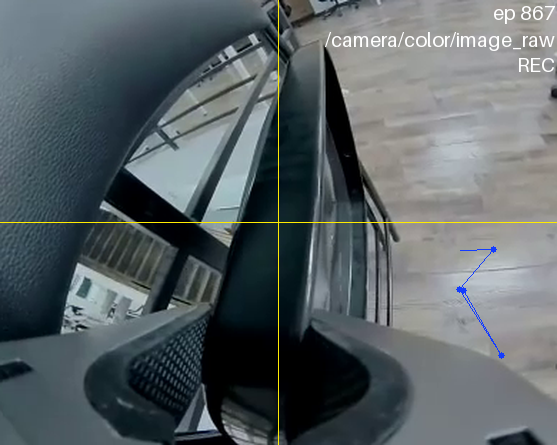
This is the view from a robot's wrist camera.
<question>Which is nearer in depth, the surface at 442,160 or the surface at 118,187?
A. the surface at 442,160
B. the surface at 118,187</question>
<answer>B</answer>
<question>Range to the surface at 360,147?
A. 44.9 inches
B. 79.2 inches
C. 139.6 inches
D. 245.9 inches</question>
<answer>A</answer>
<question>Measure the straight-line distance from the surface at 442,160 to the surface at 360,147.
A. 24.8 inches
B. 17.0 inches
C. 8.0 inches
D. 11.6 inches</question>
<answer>B</answer>
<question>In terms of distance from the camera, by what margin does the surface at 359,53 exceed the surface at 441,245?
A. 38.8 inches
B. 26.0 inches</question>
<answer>A</answer>
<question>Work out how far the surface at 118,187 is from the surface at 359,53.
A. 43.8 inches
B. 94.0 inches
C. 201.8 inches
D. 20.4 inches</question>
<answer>B</answer>
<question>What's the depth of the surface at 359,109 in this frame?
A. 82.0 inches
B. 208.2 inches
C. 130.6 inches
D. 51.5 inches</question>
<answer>D</answer>
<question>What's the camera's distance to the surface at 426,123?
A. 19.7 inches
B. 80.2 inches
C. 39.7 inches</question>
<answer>C</answer>
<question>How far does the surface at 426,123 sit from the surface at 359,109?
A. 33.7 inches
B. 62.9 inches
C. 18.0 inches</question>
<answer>C</answer>
